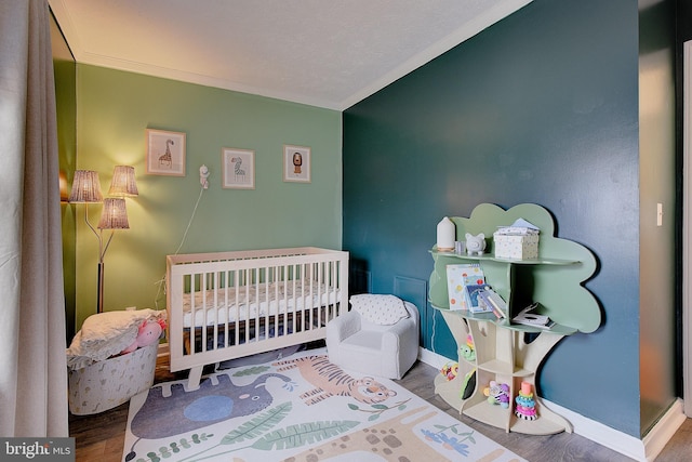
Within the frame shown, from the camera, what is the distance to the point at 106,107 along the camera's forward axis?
2.68 meters

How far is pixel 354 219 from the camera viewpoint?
143 inches

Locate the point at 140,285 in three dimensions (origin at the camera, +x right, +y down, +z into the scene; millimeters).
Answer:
(-1808, 475, 2836)

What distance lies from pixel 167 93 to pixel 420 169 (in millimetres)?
2356

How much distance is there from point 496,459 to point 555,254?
1.11 meters

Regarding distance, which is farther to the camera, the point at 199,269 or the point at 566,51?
the point at 199,269

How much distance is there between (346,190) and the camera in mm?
3793

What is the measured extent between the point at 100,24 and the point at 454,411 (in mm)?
3431

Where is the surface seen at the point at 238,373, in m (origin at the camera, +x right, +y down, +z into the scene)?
(-0.83, 1.10, 2.49)

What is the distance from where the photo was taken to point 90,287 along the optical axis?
2.65 m

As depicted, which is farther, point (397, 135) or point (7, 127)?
point (397, 135)

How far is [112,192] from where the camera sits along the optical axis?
254cm

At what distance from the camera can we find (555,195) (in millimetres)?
1851

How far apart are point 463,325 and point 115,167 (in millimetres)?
2941

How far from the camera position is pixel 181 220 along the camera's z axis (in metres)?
2.99

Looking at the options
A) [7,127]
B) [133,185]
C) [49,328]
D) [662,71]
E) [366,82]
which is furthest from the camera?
[366,82]

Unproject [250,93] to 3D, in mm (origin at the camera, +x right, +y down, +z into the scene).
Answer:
(-968, -1389, 3268)

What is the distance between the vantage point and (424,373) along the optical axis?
2490 mm

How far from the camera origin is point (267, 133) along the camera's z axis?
11.1ft

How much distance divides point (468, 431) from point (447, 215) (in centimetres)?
143

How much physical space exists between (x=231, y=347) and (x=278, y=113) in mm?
2366

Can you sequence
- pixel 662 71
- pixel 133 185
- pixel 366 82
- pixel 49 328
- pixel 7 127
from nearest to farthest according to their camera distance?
pixel 7 127
pixel 49 328
pixel 662 71
pixel 133 185
pixel 366 82

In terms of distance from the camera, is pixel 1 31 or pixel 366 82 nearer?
pixel 1 31
